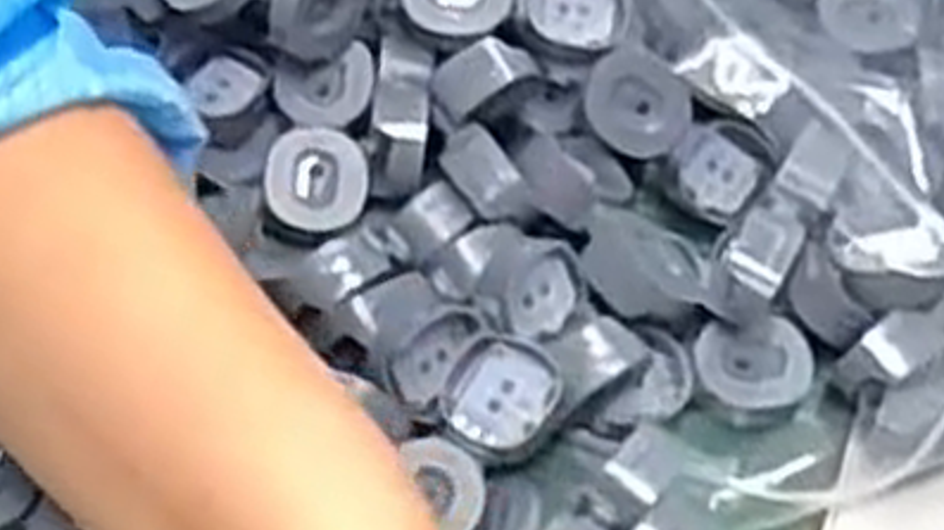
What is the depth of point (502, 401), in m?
0.41
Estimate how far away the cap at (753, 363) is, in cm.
43.8
